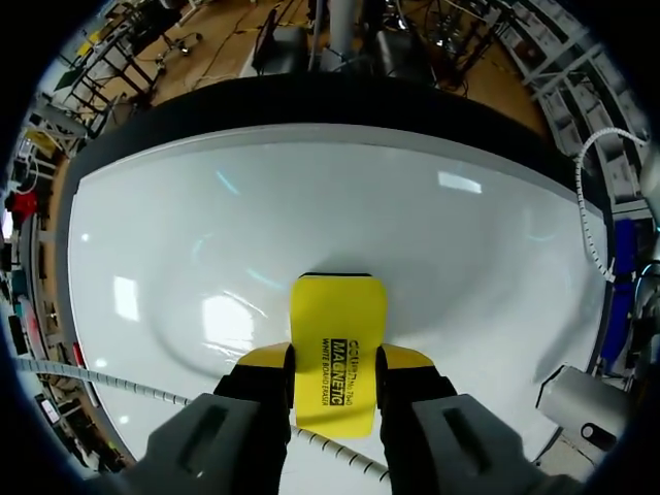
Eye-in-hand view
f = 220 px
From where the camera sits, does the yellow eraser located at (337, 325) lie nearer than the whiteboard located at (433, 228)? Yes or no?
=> yes
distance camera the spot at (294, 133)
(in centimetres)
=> 13.3 centimetres
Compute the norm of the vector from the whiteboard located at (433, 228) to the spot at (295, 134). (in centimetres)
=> 11.4 centimetres
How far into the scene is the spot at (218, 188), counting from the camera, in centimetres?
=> 13.2 centimetres
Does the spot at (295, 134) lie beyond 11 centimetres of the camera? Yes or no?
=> yes
